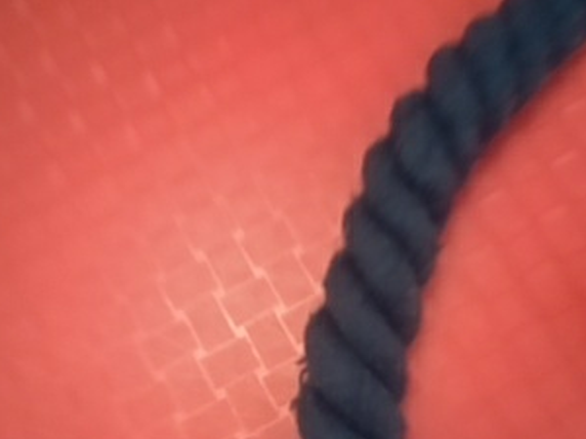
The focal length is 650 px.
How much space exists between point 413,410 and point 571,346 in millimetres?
32

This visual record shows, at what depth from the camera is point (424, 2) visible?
5.42 inches

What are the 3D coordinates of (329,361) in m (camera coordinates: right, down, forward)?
(0.006, 0.025, 0.113)

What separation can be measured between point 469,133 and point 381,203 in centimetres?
2.1

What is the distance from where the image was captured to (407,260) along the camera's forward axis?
118 mm

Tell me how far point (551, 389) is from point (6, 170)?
0.375 ft

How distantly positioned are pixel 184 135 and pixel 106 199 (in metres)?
0.02

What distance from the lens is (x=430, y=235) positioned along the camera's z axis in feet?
0.39

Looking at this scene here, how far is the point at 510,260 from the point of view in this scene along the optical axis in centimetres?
12.1

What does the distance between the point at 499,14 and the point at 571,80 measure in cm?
2.0

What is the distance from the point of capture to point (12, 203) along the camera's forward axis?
13.2 centimetres

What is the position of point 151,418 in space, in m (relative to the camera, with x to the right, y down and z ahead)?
(-0.027, 0.037, 0.118)

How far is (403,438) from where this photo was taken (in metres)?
0.11

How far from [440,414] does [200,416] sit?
4.5cm

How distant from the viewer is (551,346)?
11.6cm

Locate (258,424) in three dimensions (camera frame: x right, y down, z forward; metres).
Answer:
(-0.007, 0.037, 0.116)

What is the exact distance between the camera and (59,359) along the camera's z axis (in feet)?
0.40

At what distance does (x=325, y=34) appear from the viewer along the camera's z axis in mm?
137
